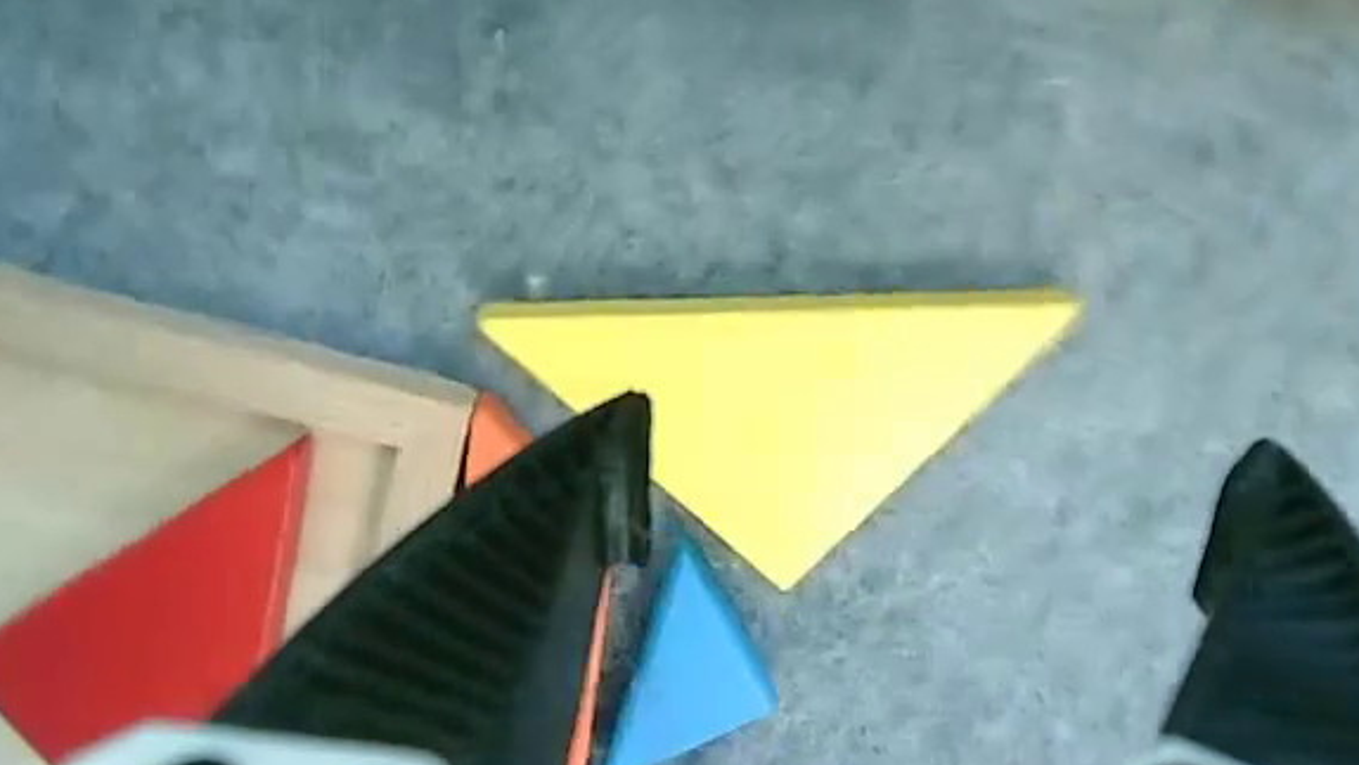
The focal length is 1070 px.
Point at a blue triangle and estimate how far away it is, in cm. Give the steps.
Position in the image: (685, 666)
Edges: (637, 660), (776, 706)
Span in the image = sqrt((776 - 637)^2 + (706 - 660)^2) = 146 px
Physical span: about 2.6 cm
Depth = focal length * physical span / span in the image = 1070 * 2.6 / 146 = 19.1 cm
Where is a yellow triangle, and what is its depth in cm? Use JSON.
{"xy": [789, 394], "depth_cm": 17.2}
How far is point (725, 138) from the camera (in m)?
0.172
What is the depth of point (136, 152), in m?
0.169
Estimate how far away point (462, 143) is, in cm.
17.1
